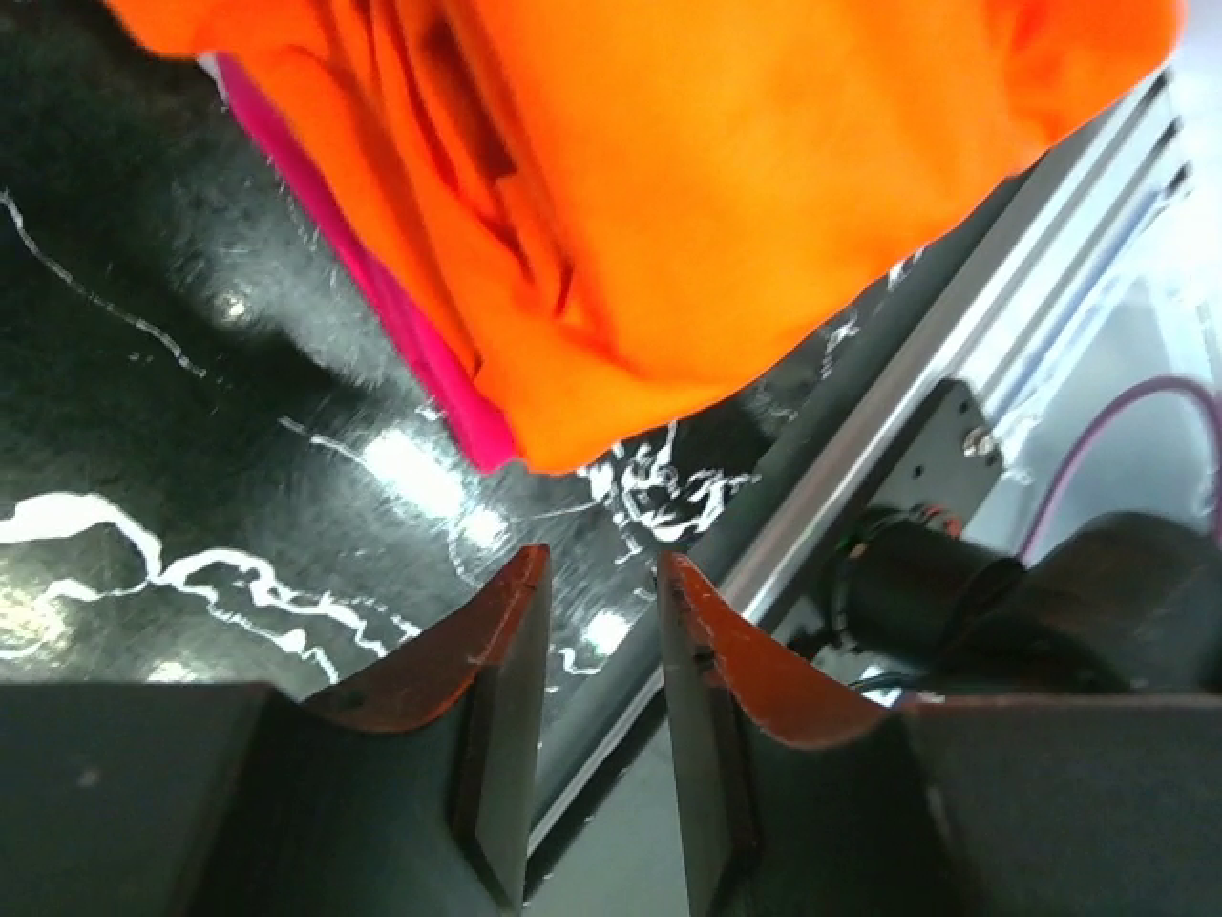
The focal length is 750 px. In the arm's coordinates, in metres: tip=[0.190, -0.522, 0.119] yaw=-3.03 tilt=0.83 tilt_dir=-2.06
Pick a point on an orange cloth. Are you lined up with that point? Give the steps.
Orange cloth: pixel (625, 195)
Going straight down, the gripper lands at: (435, 465)
Gap right in the picture: about 0.005 m
Gap up in the picture: about 0.071 m
Picture right, in the arm's axes = (cos(yaw), sin(yaw)) = (cos(-3.03), sin(-3.03)) = (-0.994, -0.111)
Picture up, in the arm's axes = (-sin(yaw), cos(yaw)) = (0.111, -0.994)
Move = gap right * picture right + gap up * picture up = 0.005 * (-0.994, -0.111) + 0.071 * (0.111, -0.994) = (0.003, -0.071) m
Goal = tip + move = (0.190, -0.522) + (0.003, -0.071) = (0.193, -0.593) m
Distance to move = sqrt(0.003^2 + (-0.071)^2) = 0.071 m
Lined up (within 0.02 m)? 0.071 >= 0.02, so no
